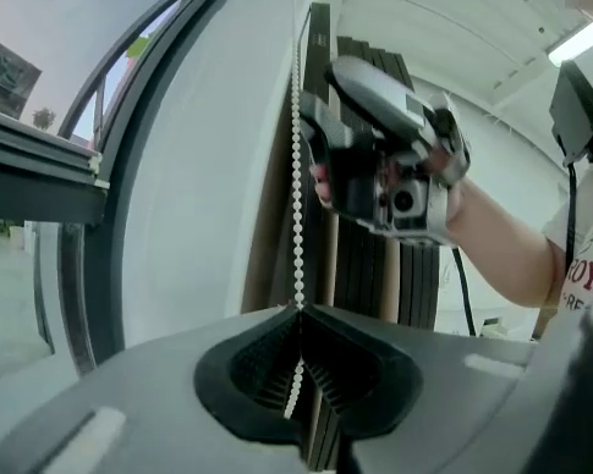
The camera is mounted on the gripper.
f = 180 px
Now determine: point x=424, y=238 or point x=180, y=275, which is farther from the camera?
Point x=180, y=275
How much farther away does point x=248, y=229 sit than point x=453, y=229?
~17.5 cm
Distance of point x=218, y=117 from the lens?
~28.1 cm
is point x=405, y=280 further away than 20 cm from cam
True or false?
True
